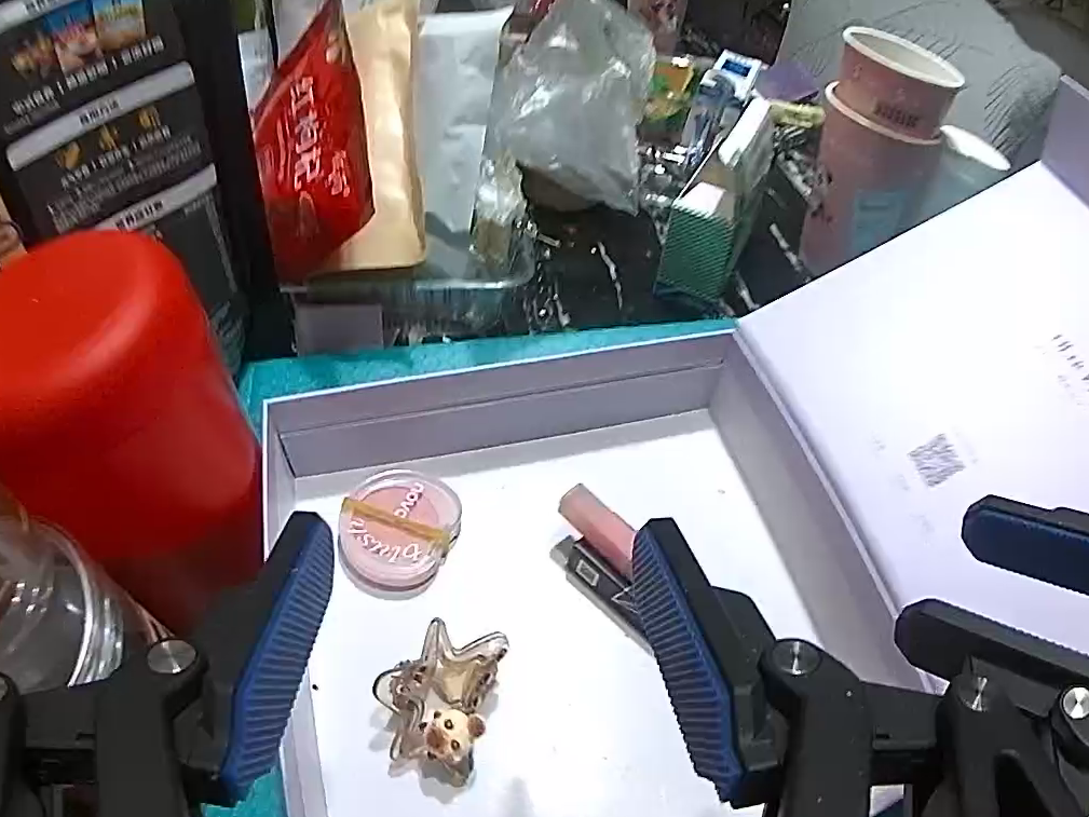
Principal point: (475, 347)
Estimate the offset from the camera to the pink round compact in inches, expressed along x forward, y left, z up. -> (11.0, 1.3, -2.8)
